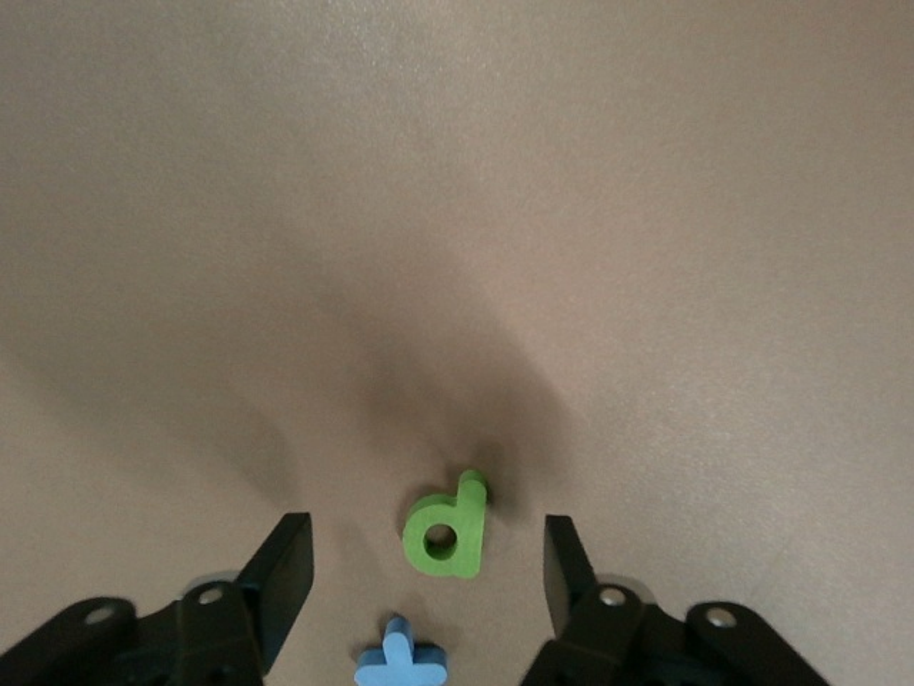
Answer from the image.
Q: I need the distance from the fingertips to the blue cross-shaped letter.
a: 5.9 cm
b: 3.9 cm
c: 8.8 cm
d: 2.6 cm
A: b
